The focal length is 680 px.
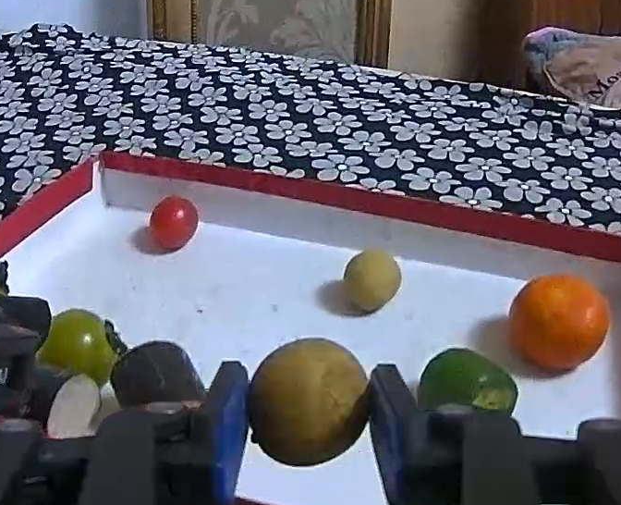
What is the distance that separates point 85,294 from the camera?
0.33 m

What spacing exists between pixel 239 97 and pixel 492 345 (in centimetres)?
36.2

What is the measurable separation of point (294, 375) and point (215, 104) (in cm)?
47.1

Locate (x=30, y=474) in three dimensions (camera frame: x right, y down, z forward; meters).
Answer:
(-0.036, 0.029, 0.081)

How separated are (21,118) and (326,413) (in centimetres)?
50.3

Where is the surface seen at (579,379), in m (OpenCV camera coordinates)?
(0.120, 0.058, 0.287)

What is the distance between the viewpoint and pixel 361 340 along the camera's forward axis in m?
0.31

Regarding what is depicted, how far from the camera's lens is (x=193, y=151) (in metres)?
0.49

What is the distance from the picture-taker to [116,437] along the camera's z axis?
0.09 metres

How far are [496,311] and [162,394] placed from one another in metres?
0.17

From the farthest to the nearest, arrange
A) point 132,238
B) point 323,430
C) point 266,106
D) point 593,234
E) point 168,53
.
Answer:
point 168,53 > point 266,106 > point 132,238 > point 593,234 > point 323,430

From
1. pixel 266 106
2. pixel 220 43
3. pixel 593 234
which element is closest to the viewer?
pixel 593 234

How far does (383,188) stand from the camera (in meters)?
0.45

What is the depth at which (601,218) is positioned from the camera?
423mm

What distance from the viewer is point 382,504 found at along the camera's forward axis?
0.23 meters

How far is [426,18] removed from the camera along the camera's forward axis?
4.008ft

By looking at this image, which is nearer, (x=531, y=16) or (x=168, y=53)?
(x=168, y=53)

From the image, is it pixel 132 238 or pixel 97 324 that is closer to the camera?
pixel 97 324

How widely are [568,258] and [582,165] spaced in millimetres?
189

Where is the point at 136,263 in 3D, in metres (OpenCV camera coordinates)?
(-0.092, 0.006, 0.356)

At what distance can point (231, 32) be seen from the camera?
3.506ft

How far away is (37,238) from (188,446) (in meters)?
0.29

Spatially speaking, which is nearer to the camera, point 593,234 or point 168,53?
point 593,234
